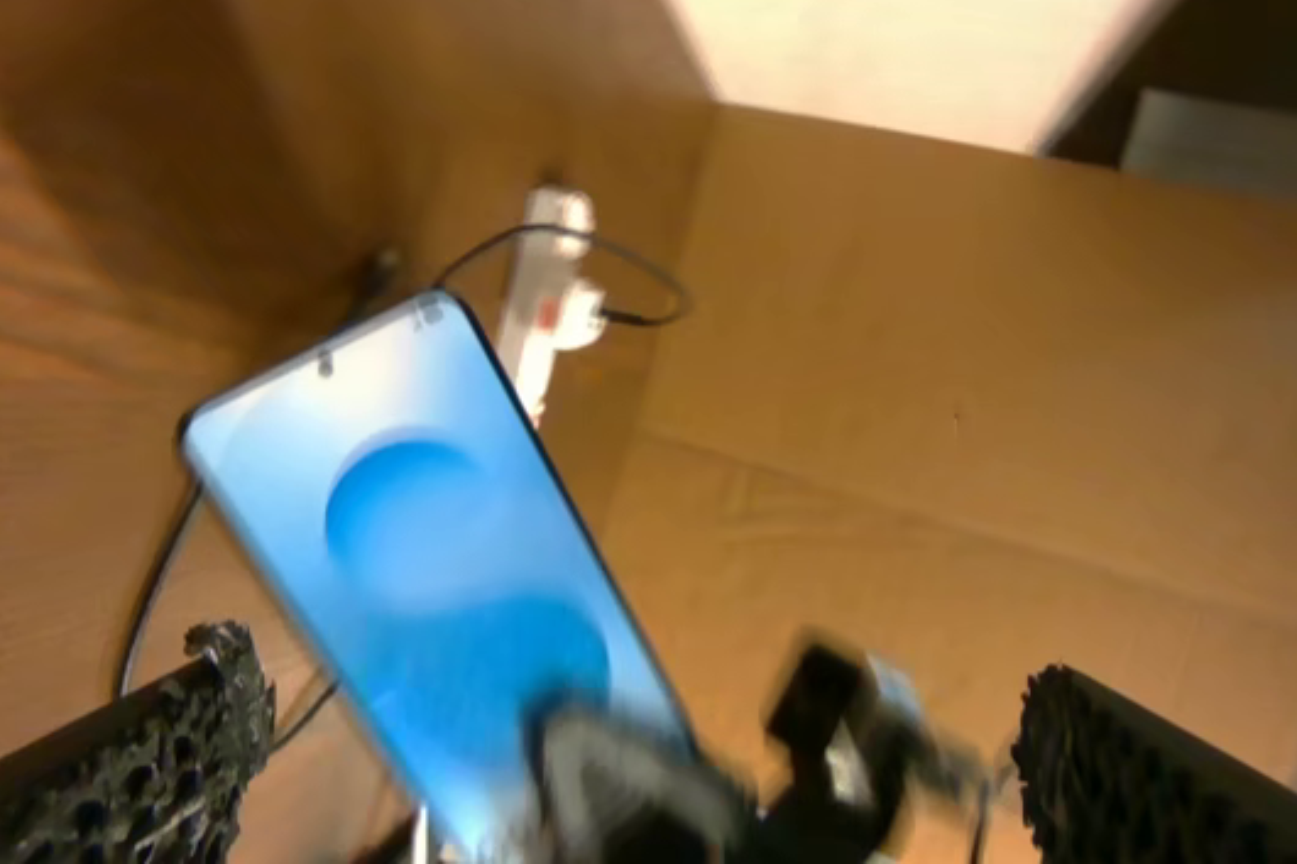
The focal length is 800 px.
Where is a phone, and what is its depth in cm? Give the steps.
Position in the image: (365, 458)
Edges: (310, 350), (525, 756)
Size in the image = sqrt((525 - 310)^2 + (756 - 350)^2) = 459 px
Real size: about 12.8 cm
Depth = focal length * real size / size in the image = 800 * 12.8 / 459 = 22.3 cm
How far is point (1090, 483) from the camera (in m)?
0.87
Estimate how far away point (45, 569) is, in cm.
28.9
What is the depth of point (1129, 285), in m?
0.84
